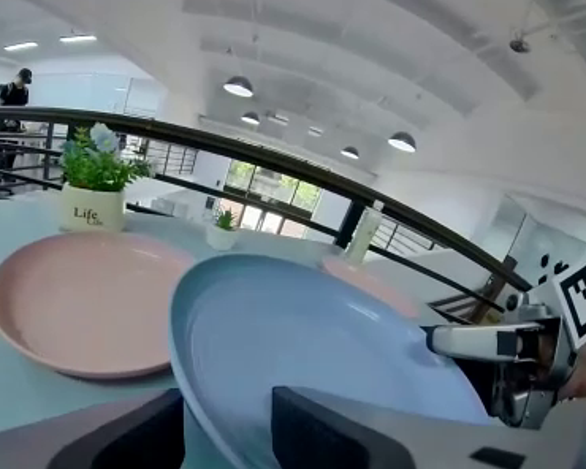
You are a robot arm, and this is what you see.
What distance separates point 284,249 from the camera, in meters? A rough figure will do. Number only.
0.65
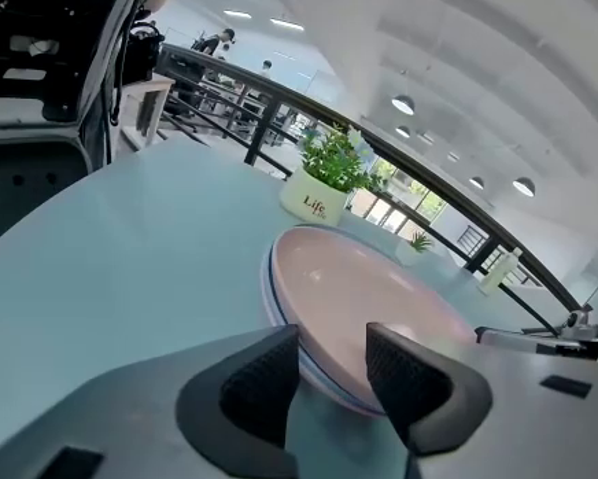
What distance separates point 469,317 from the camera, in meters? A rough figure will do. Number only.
0.37
